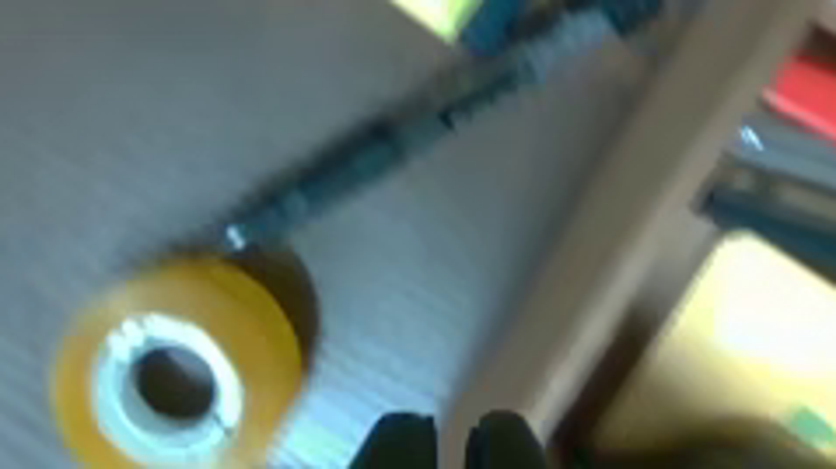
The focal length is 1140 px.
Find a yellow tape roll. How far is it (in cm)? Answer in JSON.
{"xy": [180, 351], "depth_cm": 27.0}
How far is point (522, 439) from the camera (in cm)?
8.7
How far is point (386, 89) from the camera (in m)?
0.266
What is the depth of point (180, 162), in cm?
27.3
